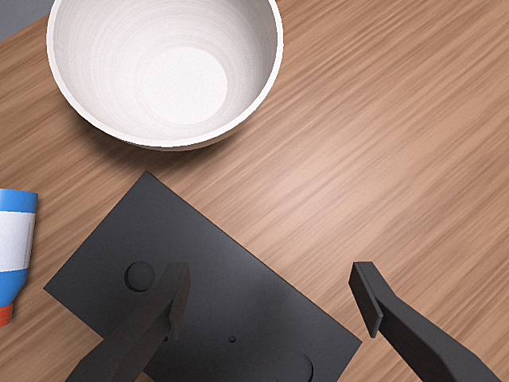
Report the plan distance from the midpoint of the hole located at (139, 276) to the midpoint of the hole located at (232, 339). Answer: 8.2 centimetres
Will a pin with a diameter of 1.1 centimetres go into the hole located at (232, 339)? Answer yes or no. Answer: no
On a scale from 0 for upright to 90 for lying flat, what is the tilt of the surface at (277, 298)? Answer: 90 degrees
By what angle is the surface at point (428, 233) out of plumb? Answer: 90 degrees
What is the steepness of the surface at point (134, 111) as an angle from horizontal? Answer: 48 degrees
